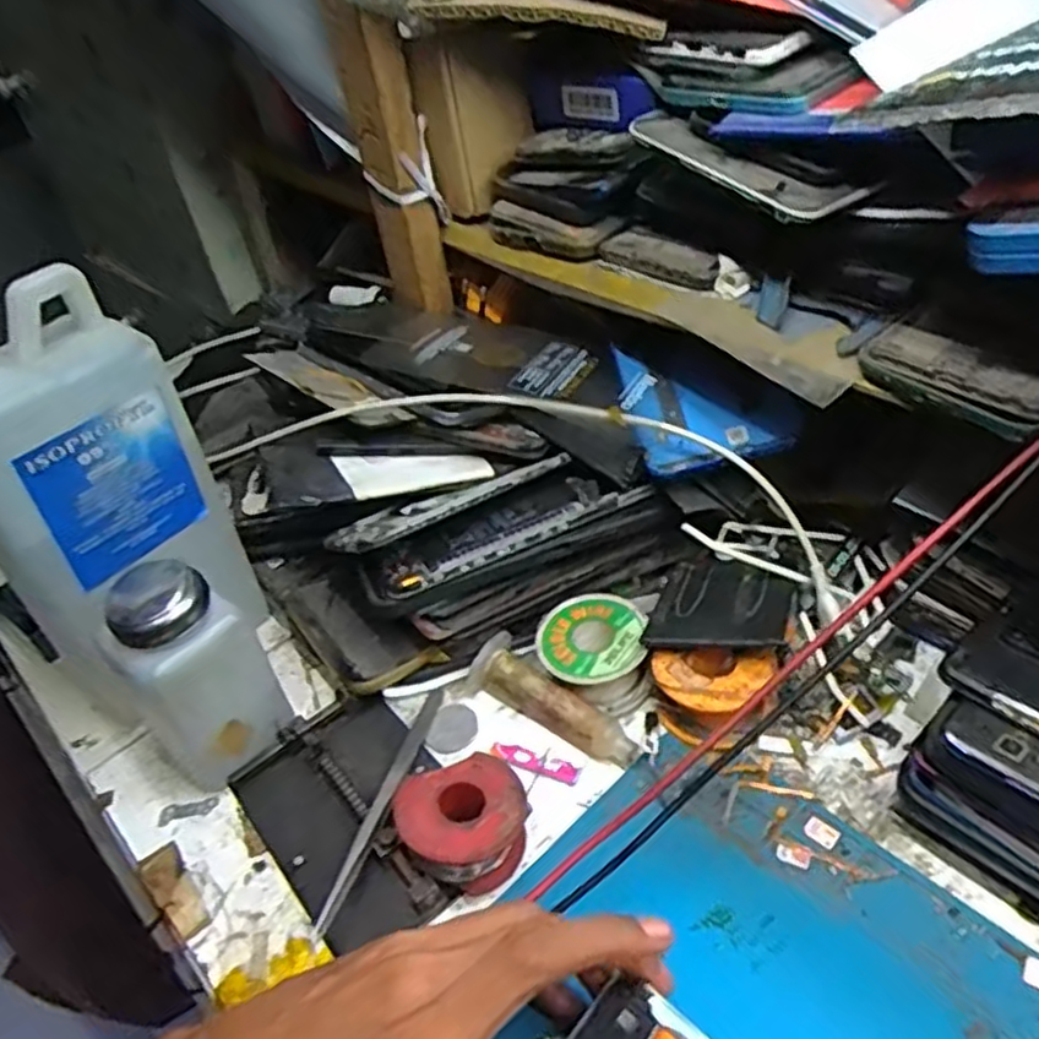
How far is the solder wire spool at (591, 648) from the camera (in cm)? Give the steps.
Opposite edges: (612, 594), (612, 717)
Physical size ≈ 6.0 cm
Size in pixels = 717 - 594 = 123 px
Focal length ≈ 850 px
Depth = focal length · physical size / size in pixels = 850 · 6.0 / 123 = 41.5 cm
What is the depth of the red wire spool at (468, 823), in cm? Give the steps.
Opposite edges: (477, 752), (477, 895)
Physical size ≈ 5.9 cm
Size in pixels = 895 - 752 = 143 px
Depth = focal length · physical size / size in pixels = 850 · 5.9 / 143 = 35.1 cm
